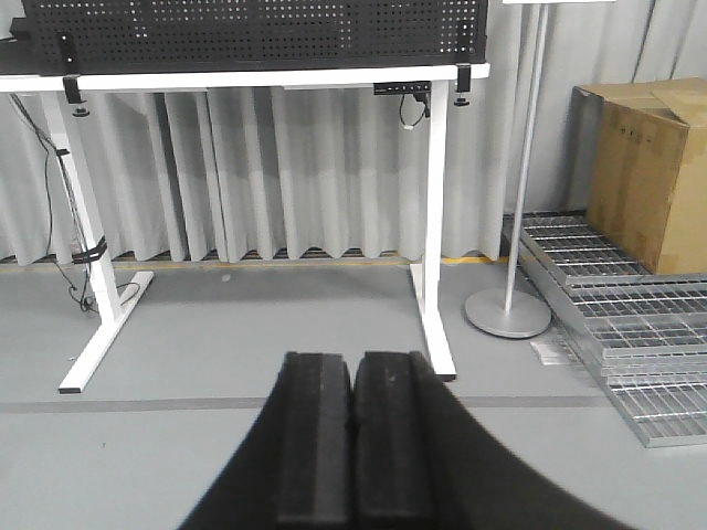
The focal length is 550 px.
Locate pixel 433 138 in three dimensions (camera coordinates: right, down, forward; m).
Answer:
(0.227, -0.311, 1.555)

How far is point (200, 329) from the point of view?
1831mm

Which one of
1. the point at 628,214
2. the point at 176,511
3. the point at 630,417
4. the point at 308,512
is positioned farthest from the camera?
the point at 628,214

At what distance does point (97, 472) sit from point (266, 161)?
1179 millimetres

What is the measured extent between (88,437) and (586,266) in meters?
1.520

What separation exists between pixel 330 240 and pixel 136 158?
796 millimetres

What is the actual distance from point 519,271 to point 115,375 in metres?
1.455

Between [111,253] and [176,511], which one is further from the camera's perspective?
[111,253]

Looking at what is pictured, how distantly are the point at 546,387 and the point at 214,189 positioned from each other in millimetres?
1337

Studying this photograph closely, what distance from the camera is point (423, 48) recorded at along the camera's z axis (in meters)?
1.237

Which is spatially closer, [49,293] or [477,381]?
[477,381]

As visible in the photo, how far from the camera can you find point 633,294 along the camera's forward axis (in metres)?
1.675

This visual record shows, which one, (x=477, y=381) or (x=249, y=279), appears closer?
(x=477, y=381)

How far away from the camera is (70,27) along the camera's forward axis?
1200 millimetres

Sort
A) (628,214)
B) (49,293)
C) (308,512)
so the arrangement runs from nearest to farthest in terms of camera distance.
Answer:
(308,512)
(628,214)
(49,293)

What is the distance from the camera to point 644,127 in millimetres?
1641

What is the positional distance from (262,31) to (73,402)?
111.2 centimetres

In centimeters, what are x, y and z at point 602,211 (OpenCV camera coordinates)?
(86.8, -12.8, 192.6)

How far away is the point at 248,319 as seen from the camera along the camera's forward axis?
1872 mm

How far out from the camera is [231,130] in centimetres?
199.7

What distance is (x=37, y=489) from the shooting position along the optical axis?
125.8cm

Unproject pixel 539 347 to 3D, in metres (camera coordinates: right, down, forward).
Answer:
(0.568, 0.303, 1.684)

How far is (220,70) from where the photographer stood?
1247mm
